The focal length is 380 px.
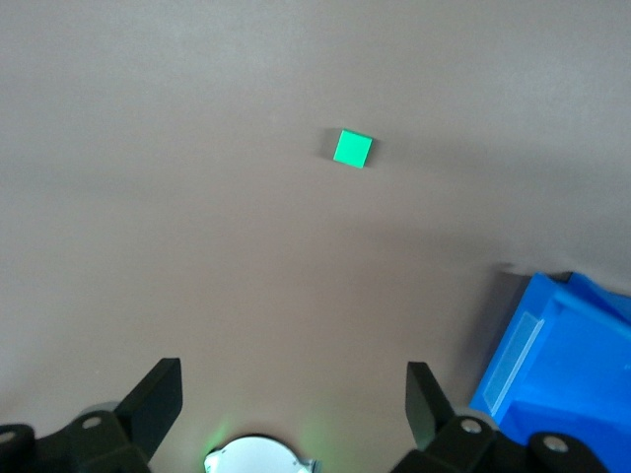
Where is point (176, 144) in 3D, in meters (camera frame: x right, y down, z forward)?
(-0.170, -0.116, 0.458)

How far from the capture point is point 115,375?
23.51 inches

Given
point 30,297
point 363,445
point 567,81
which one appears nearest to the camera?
point 567,81

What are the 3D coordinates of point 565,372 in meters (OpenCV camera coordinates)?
(0.360, 0.193, 0.552)

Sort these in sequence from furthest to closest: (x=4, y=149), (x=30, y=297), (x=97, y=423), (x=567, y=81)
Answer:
(x=30, y=297), (x=4, y=149), (x=567, y=81), (x=97, y=423)

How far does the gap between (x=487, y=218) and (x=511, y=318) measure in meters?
0.153

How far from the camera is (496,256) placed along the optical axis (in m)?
0.489

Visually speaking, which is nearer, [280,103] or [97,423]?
[97,423]

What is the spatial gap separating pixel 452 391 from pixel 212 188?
0.453m

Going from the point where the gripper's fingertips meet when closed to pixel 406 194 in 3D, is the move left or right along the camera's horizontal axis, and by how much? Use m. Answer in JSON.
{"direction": "right", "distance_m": 0.118}

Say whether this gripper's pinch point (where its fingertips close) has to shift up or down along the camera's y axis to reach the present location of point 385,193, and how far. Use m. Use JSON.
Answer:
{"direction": "up", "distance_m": 0.120}

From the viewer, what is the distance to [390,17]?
399 mm

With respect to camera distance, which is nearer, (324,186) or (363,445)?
(324,186)

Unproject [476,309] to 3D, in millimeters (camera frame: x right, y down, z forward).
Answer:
(215, 94, 518)

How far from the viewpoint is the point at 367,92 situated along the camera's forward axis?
1.400ft

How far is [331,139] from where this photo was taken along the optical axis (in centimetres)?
44.8

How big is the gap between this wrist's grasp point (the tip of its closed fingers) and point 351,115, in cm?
34.5

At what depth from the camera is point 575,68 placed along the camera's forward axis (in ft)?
1.338

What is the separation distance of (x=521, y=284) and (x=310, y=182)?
308 millimetres

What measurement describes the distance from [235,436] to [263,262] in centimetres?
32.2

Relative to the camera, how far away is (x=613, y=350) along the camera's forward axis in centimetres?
53.3

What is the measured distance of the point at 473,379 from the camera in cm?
56.1

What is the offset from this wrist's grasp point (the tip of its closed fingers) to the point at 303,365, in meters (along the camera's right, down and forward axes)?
(-0.012, 0.122, 0.402)

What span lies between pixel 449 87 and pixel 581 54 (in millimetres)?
139

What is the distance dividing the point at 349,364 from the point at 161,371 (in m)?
0.457

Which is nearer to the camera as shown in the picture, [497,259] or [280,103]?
[280,103]

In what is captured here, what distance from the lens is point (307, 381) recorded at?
0.577m
